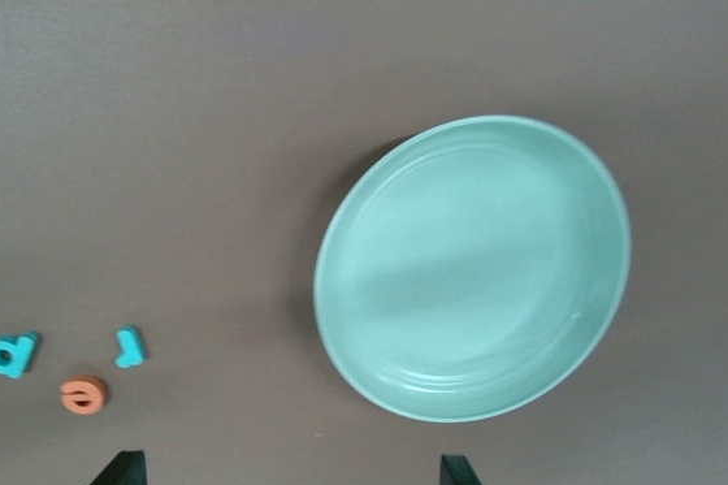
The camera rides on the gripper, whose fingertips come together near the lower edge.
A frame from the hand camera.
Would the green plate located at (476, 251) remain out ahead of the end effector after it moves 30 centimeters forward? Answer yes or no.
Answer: No
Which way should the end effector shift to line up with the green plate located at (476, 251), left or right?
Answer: Right
